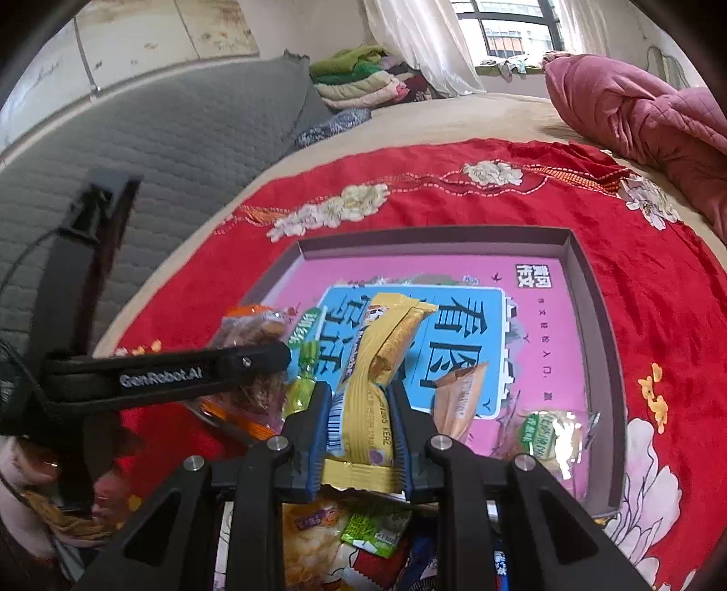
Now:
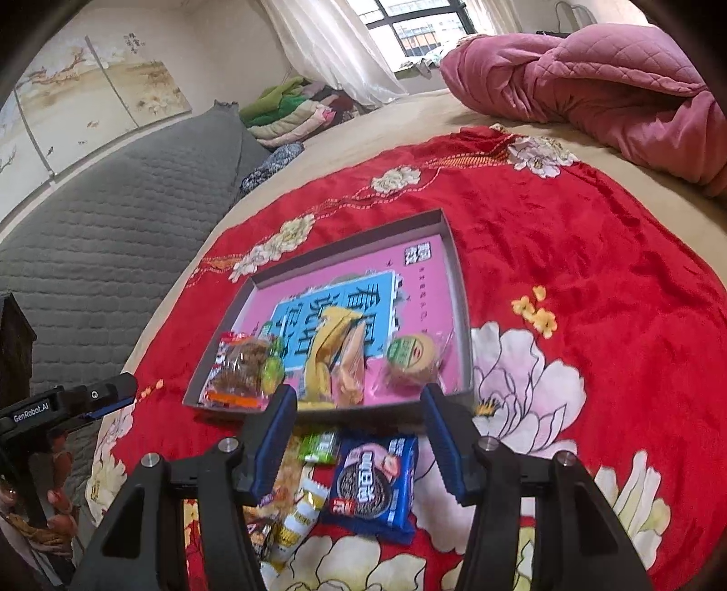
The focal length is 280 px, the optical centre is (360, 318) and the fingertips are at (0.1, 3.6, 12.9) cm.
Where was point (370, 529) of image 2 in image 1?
out of view
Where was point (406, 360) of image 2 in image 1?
[546, 449]
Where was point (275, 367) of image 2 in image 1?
[307, 391]
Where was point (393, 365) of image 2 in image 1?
[526, 449]
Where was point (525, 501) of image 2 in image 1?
out of view
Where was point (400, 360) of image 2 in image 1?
[539, 447]
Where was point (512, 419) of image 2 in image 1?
[619, 531]
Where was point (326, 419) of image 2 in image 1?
[400, 502]
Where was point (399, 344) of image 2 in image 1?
[537, 421]
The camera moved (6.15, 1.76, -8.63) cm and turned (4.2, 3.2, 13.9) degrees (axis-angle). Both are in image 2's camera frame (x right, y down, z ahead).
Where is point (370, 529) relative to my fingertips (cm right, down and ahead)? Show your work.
Same point in image 1: out of view, so can't triangulate
Depth ≈ 13.3 cm
Right of the camera ≈ 0.6 cm
Down from the camera ≈ 12.7 cm
From the fingertips = (right, down, depth) − fingertips = (0.6, 12.7, 13.3) − (0.1, 3.6, 12.9) = (0.5, 9.1, 0.4) cm
Would closing now pinch that exact spot? no
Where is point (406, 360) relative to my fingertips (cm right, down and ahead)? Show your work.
Same point in image 1: (546, 449)
Lens distortion: too large to triangulate
Depth ≈ 18.5 cm
Right of the camera = (x − centre x) × depth ÷ focal length = (406 − 360) × 18.5 ÷ 280 = 3.0 cm
Down from the camera = (y − centre y) × depth ÷ focal length = (360 − 318) × 18.5 ÷ 280 = 2.8 cm
From the fingertips = (right, down, depth) − fingertips = (3.0, 2.8, 18.5) − (0.1, 3.6, 12.9) = (2.9, -0.8, 5.6) cm
Would closing now pinch that exact spot? no
